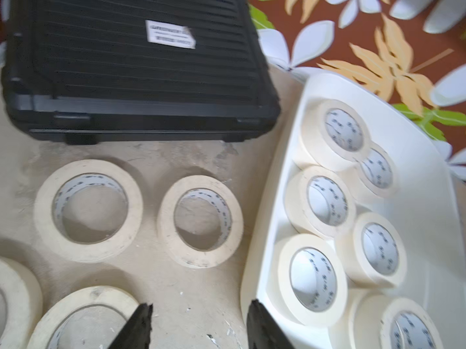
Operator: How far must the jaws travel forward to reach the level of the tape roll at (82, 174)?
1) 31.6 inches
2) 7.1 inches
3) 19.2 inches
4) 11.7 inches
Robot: 2)
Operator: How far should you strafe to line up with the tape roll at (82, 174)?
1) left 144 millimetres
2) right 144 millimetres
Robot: 1)
